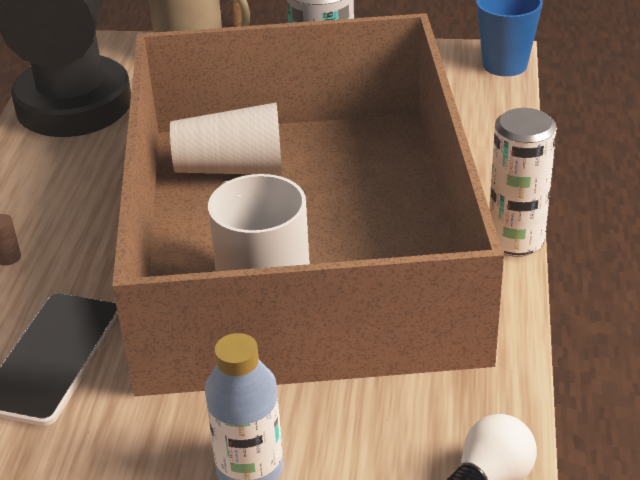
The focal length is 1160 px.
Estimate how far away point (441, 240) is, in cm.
109.7
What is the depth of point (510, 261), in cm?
107.3
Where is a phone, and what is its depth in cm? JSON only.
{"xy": [53, 357], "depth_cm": 98.5}
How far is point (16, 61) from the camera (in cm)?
267.9
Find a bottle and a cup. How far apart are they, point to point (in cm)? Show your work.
Bottle: at (243, 412), depth ~ 81.9 cm
Cup: at (507, 34), depth ~ 129.0 cm
Gap across the image ~ 43.7 cm
Depth gap = 129.0 - 81.9 = 47.1 cm
Distance = sqrt(gap across the image**2 + depth gap**2) = sqrt(43.7**2 + 47.1**2) = 64.3 cm
